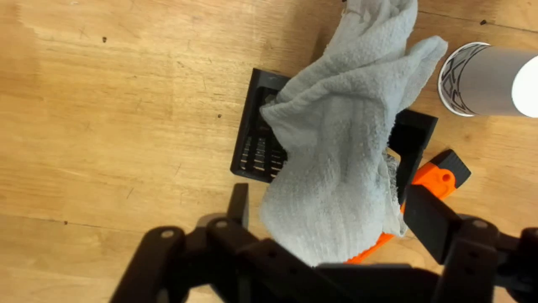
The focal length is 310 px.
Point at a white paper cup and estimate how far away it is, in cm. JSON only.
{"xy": [483, 82], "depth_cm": 27.7}
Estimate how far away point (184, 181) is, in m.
0.373
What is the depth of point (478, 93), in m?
0.286
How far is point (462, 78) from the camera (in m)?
0.303
